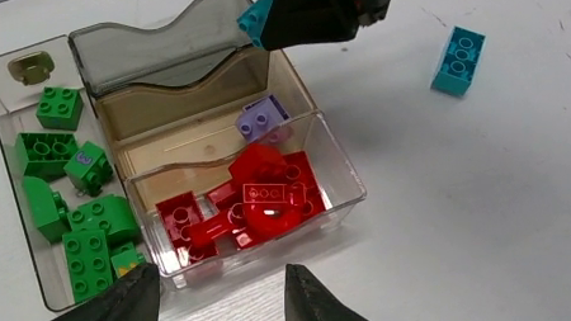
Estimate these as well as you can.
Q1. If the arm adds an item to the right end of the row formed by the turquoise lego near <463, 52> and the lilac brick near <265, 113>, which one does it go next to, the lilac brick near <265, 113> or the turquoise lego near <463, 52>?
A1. the turquoise lego

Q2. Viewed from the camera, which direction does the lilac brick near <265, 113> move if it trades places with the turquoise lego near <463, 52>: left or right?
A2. right

